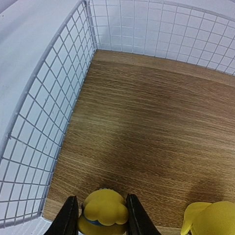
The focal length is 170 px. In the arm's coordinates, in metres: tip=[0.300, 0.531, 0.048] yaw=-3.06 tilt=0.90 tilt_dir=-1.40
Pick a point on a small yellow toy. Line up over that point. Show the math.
Small yellow toy: pixel (103, 211)
Going straight down, the gripper lands at: (101, 203)
Error right in the image ≈ 0.003 m
Error up in the image ≈ -0.003 m
Image right, in the arm's axes = (cos(yaw), sin(yaw)) = (cos(-3.06), sin(-3.06)) = (-0.997, -0.082)
Image up, in the arm's axes = (-sin(yaw), cos(yaw)) = (0.082, -0.997)
Move = error right × image right + error up × image up = 0.003 × (-0.997, -0.082) + (-0.003) × (0.082, -0.997) = (-0.003, 0.003) m
Goal = tip + move = (0.300, 0.531) + (-0.003, 0.003) = (0.297, 0.534) m
Length of the move = √((-0.003)² + 0.003²) = 0.004 m
Lined up to begin with (within 0.02 m)? 0.004 < 0.02, so yes
